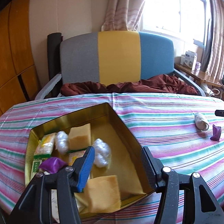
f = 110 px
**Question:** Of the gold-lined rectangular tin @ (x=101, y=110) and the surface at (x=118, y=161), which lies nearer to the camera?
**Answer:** The surface at (x=118, y=161)

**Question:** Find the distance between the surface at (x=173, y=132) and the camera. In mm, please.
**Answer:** 293 millimeters

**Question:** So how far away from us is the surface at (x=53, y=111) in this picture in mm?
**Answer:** 408 millimeters

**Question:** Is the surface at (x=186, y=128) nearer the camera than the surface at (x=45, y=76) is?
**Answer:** Yep

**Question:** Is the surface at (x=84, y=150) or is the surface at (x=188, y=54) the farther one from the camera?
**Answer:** The surface at (x=188, y=54)

